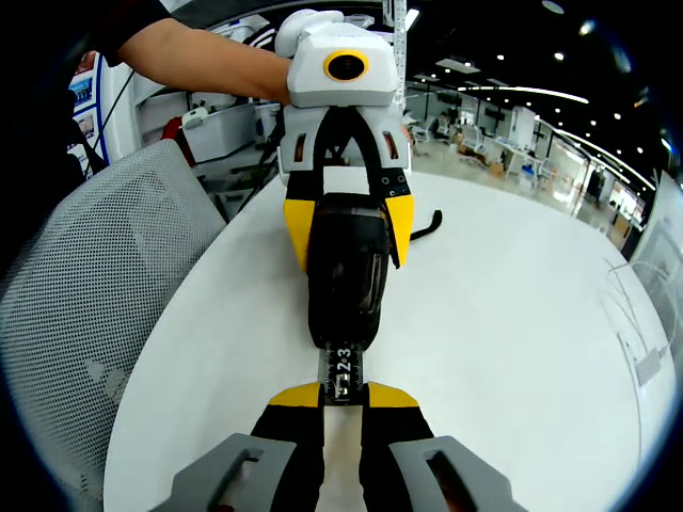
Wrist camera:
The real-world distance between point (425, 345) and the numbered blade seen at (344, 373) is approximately 6.7 centimeters.
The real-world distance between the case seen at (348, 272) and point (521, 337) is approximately 16.8 centimeters.
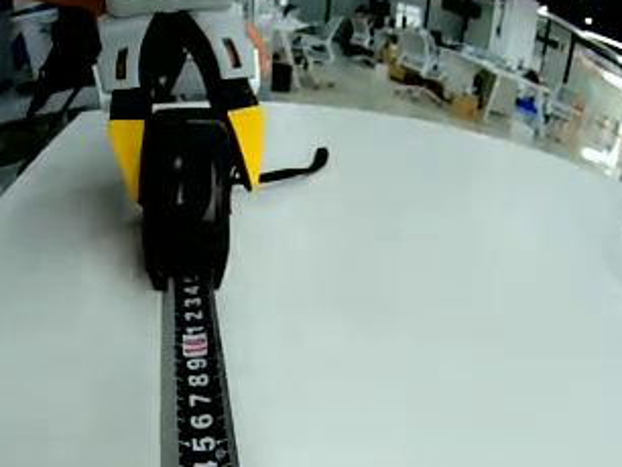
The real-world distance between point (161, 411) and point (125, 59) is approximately 20.4 centimeters.
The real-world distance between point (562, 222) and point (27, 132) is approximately 119.5 centimeters.
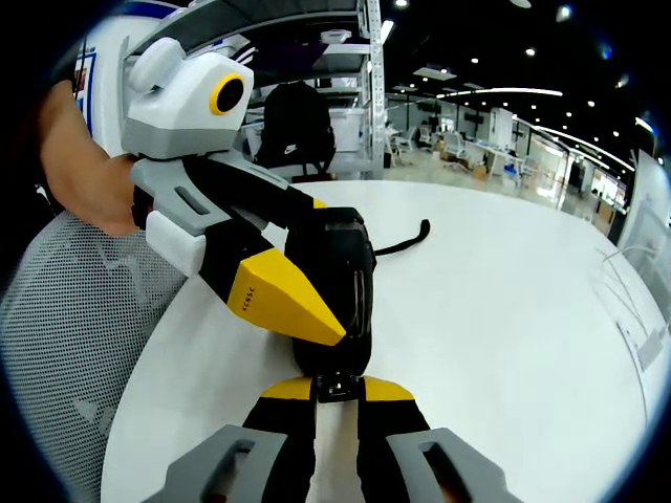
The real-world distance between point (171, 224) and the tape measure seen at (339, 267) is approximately 7.6 centimeters.
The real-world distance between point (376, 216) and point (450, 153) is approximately 451.4 centimeters.
